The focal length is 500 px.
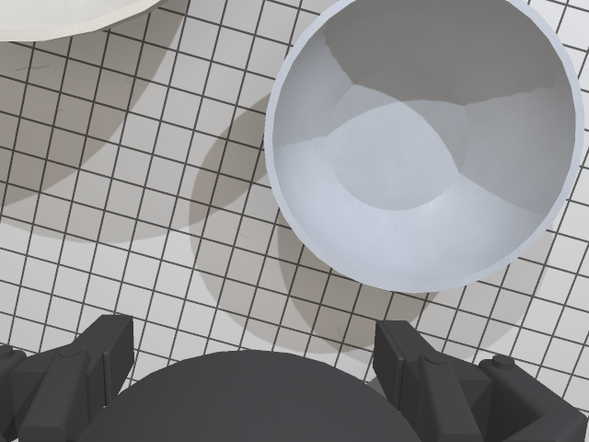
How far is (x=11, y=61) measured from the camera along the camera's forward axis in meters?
0.206

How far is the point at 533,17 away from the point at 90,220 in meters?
0.191

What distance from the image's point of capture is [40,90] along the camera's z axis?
20.9 cm

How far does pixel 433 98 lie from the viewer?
0.211 meters

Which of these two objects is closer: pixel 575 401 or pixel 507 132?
pixel 507 132

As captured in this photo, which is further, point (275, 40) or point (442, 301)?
point (442, 301)

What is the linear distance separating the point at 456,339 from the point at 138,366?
0.148 metres

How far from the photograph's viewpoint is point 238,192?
21.8cm

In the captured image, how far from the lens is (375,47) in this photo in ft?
0.657

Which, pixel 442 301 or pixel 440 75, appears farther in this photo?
pixel 442 301

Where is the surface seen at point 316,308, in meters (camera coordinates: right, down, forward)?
(0.010, 0.040, 0.228)

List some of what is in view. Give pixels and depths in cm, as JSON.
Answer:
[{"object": "bowl", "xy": [423, 138], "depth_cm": 21.4}]

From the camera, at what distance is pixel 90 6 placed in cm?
17.7

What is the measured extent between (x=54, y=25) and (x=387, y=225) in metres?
0.147

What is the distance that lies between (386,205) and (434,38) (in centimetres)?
7.0

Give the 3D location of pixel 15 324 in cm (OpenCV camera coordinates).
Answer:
(-13.1, 4.9, 22.4)

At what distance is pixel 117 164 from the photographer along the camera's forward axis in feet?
0.704

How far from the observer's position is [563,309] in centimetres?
23.2
